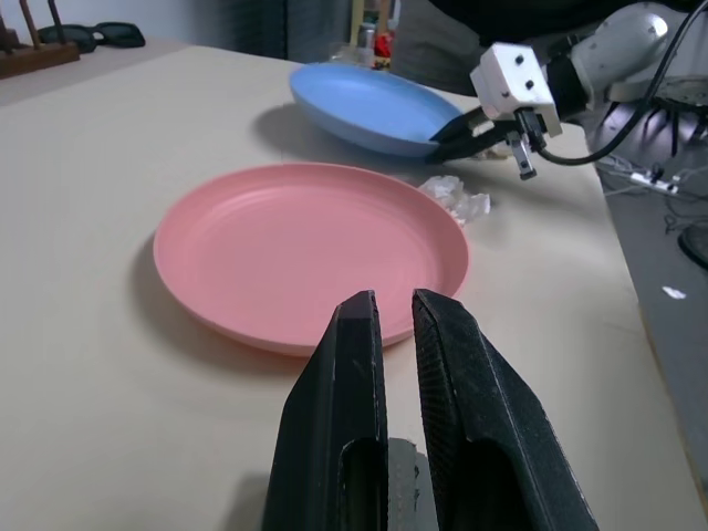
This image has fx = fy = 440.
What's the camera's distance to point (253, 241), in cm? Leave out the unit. 29.5
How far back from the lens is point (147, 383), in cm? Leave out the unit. 20.5
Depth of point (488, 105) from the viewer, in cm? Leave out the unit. 33.8
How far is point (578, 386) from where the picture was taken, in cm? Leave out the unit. 23.2
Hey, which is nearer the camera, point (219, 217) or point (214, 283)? point (214, 283)
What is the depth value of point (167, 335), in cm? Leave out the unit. 22.8
